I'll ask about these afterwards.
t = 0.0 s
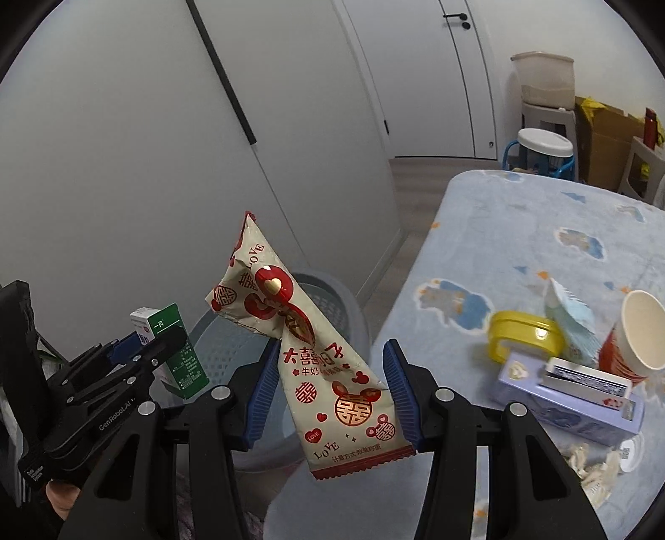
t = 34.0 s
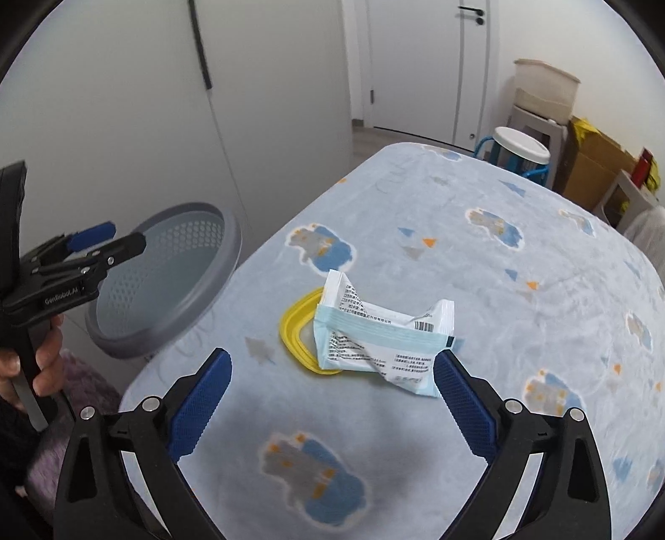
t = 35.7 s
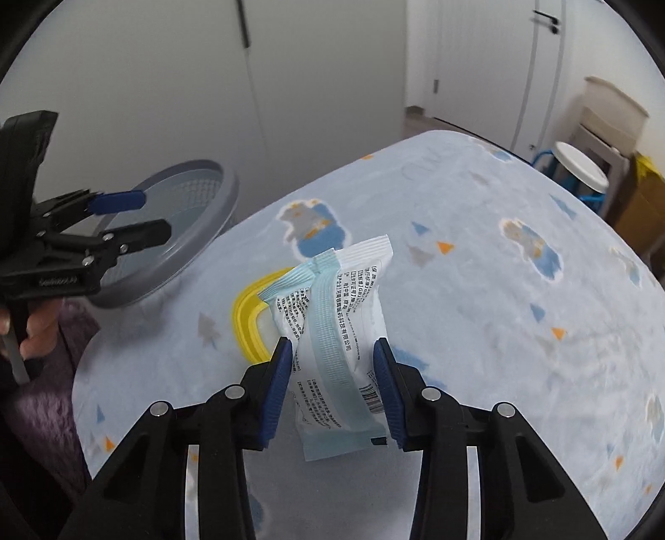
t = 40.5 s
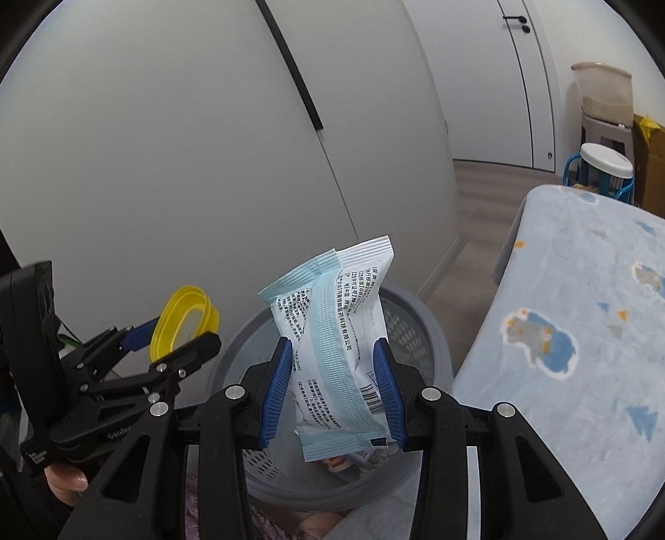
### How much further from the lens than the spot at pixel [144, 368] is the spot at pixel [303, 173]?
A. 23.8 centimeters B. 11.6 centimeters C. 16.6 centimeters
B

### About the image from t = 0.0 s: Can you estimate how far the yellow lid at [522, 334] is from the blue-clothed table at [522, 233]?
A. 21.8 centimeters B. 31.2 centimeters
A

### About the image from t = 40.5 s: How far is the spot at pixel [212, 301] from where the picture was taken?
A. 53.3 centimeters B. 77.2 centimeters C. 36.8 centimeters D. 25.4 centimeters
C

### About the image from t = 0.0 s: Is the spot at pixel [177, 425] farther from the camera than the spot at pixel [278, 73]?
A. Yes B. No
B

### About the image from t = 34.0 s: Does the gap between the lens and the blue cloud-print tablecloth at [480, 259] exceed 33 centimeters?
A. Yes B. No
B

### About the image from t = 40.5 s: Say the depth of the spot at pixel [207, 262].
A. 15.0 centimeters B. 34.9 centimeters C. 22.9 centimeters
B

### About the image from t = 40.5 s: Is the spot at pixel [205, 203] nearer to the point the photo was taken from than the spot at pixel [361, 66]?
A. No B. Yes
B

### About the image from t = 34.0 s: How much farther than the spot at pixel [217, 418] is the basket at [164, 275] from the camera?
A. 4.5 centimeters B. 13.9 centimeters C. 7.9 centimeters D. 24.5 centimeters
D

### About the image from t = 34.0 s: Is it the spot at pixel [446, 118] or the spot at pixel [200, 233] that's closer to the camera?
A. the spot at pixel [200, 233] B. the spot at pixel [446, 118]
A

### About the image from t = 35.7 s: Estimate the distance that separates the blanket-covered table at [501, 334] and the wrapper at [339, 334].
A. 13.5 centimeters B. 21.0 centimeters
A

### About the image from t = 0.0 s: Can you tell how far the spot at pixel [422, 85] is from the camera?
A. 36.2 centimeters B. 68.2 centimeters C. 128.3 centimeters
C

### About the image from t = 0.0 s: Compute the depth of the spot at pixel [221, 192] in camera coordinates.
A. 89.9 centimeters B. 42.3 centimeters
B

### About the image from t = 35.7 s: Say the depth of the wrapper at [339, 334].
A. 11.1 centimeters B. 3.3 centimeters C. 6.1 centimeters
A

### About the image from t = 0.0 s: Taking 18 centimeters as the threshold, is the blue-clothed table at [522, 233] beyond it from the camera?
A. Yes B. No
A

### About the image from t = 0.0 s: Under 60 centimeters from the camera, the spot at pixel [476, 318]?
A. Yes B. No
A

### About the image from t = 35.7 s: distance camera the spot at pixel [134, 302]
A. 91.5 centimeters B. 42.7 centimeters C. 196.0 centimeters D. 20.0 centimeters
D

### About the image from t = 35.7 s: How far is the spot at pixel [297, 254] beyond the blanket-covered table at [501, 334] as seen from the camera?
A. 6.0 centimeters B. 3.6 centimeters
A

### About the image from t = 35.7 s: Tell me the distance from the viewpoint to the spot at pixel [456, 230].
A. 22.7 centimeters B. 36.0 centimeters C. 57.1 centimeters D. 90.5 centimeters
A

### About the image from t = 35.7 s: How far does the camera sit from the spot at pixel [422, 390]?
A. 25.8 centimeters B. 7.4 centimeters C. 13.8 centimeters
B

